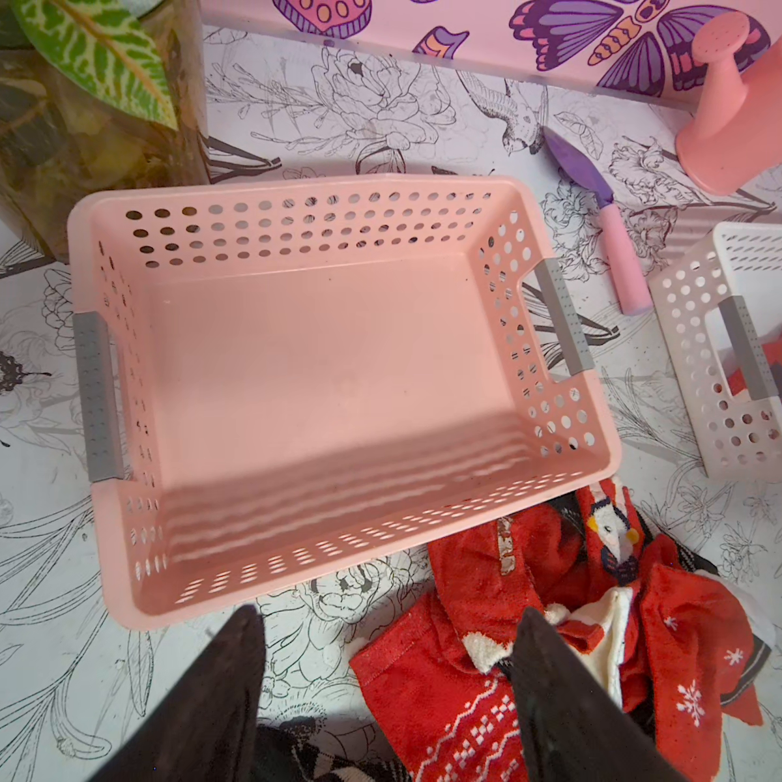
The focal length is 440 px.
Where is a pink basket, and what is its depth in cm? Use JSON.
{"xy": [345, 414], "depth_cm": 32.0}
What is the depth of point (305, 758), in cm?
25.6
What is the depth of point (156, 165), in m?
0.252
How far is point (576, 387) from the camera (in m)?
0.300
